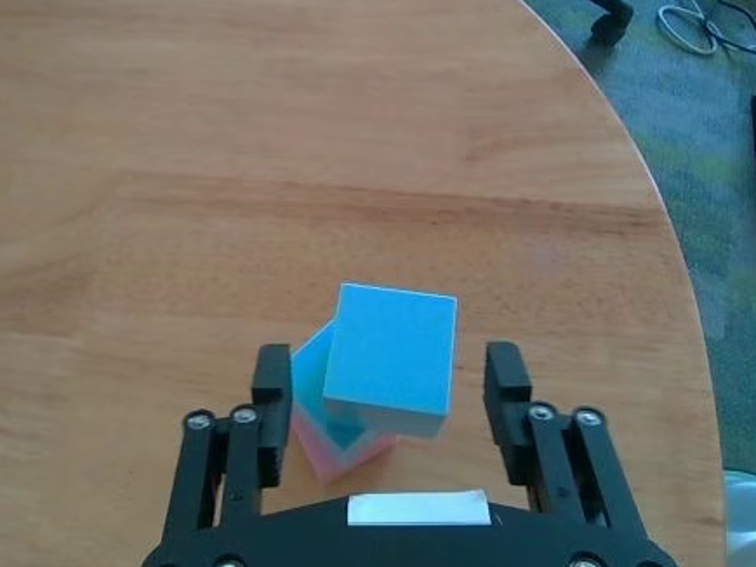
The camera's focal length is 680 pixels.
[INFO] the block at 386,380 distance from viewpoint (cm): 16.0
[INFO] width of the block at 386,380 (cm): 2.9
